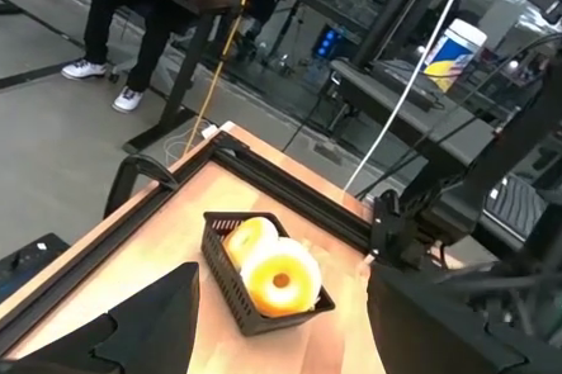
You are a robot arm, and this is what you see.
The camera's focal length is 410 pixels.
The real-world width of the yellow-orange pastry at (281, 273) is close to 8.0 centimeters.
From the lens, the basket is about 43.1 centimeters away.
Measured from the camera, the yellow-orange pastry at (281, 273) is 44.1 centimeters away.
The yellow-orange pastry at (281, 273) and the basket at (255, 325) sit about 6.1 centimeters from each other.
